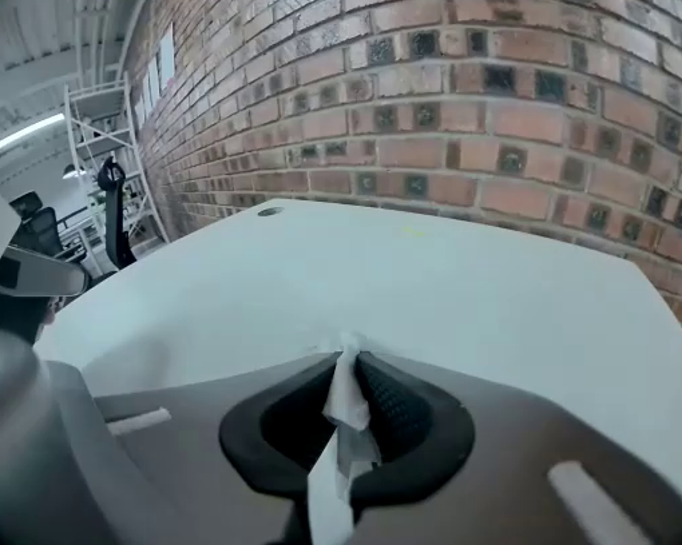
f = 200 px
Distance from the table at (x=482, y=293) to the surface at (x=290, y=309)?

Roughly 7.1 inches.

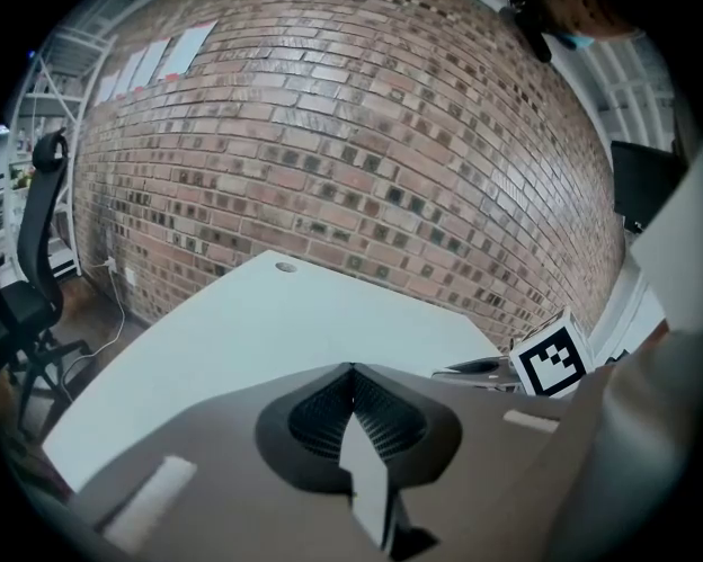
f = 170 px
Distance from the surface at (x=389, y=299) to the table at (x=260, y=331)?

Roughly 14.8 inches.

